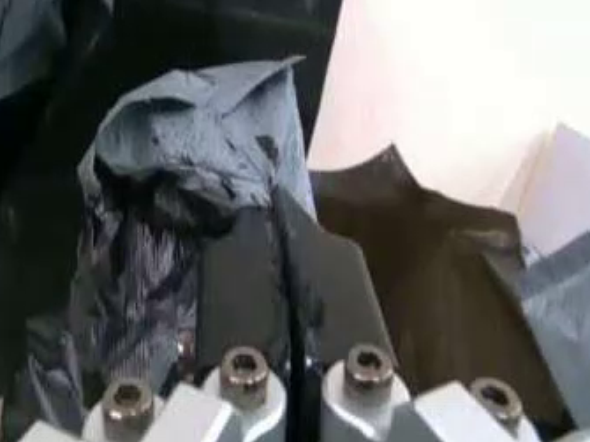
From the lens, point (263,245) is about 11.6 cm away.
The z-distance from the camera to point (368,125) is 55.4 cm.
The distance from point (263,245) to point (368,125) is 45.0 cm.
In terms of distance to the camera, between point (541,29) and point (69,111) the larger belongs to point (541,29).
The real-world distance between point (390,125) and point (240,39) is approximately 22.8 cm.
